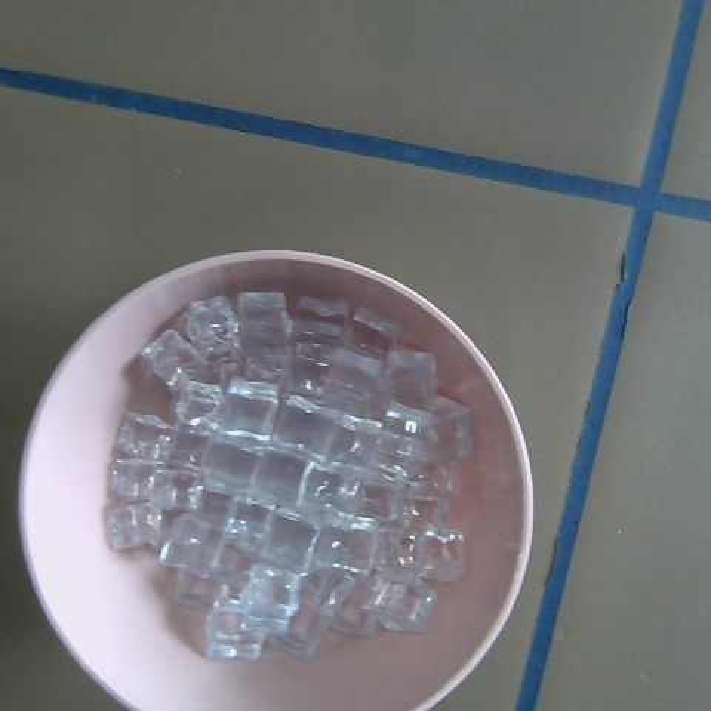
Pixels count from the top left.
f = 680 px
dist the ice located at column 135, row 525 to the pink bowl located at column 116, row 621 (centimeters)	4
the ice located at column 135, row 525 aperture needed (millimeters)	24
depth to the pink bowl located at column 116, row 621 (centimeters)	30
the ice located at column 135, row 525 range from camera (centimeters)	32
